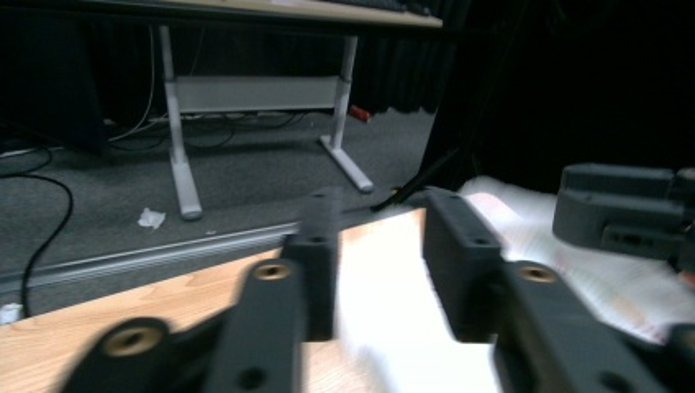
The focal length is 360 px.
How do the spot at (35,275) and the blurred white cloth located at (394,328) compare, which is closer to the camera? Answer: blurred white cloth located at (394,328)
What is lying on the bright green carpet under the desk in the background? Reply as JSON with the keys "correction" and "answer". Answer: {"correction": "The carpet is grey, not bright green.", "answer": "Cables, a small red object and a crumpled white scrap are on the floor under or near the desk."}
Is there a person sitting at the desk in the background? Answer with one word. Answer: No
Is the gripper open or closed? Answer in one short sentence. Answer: The gripper is open.
